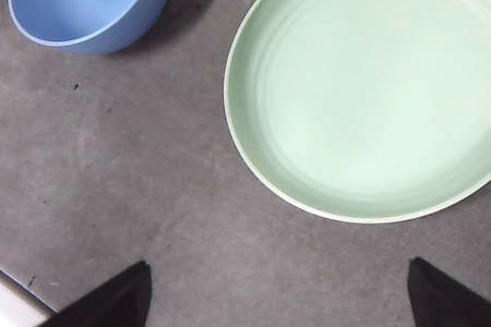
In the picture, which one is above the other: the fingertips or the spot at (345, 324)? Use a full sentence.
The fingertips appear above the spot at (345, 324) in the picture.
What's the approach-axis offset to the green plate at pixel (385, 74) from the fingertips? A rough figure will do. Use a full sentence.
Along where the gripper points, the separation between its tips and the green plate at pixel (385, 74) is 0.23 m.
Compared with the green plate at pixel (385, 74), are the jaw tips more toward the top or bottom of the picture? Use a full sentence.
The jaw tips are closer to the bottom edge than the green plate at pixel (385, 74).
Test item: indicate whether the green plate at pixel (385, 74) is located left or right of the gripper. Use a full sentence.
The side of the gripper that the green plate at pixel (385, 74) is on is the right.
